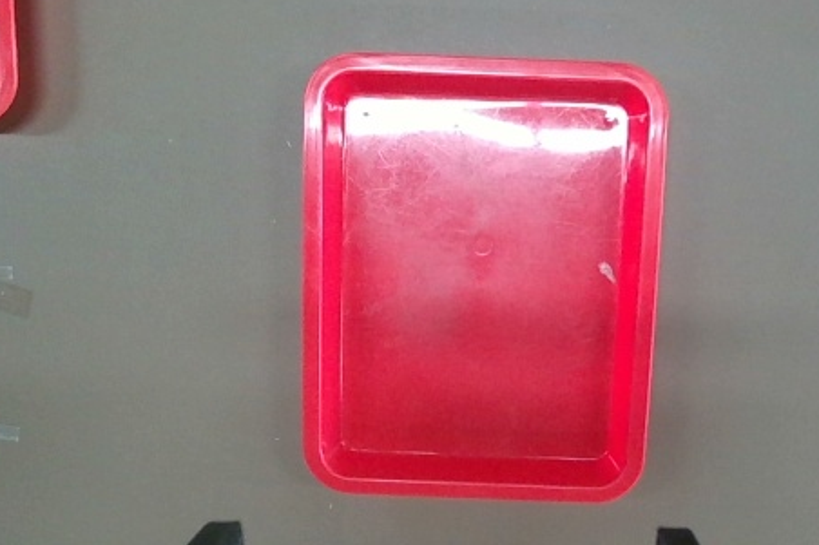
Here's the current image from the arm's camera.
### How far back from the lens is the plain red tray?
55.6 centimeters

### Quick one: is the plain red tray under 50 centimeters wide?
Yes

